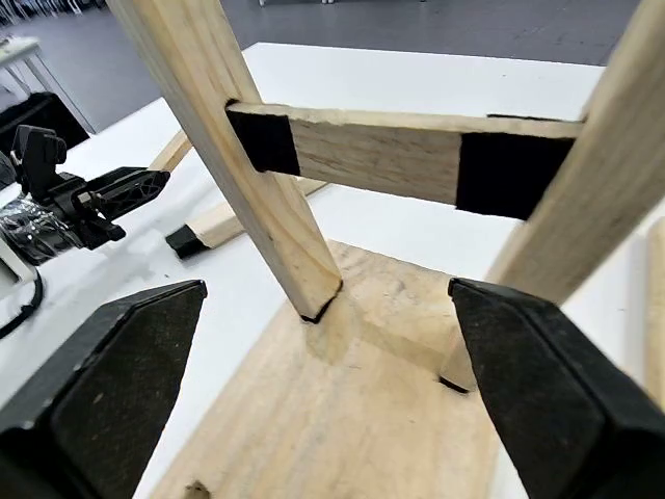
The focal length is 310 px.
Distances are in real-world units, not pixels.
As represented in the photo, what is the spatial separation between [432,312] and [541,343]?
131 mm

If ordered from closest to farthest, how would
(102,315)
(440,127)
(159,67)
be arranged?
(102,315) → (440,127) → (159,67)

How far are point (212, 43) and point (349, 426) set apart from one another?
18.0cm

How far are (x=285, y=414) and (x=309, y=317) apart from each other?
2.36 inches

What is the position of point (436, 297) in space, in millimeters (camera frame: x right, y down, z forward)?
(66, 18, 194)

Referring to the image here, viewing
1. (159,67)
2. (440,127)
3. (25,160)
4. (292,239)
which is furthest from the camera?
(25,160)

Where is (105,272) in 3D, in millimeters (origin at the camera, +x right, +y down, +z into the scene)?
(-230, 4, 325)

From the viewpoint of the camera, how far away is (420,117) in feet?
0.319

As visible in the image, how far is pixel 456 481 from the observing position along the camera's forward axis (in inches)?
5.51

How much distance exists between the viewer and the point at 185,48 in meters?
0.110

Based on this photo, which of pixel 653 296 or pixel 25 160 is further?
pixel 25 160

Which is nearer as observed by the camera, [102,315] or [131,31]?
[102,315]

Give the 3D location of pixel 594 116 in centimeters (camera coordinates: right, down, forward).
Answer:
(5.6, -3.2, 6.6)

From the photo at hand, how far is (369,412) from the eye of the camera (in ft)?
0.538

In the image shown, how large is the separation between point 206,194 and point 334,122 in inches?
12.01

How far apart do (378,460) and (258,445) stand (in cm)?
6.4

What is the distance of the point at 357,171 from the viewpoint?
0.382 ft

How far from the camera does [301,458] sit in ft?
0.530

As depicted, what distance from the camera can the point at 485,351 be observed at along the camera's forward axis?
0.262 feet

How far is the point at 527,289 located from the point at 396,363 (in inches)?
3.53

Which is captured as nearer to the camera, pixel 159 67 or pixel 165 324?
pixel 165 324

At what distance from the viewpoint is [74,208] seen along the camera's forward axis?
0.271 meters

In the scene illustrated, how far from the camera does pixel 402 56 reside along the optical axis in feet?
1.613
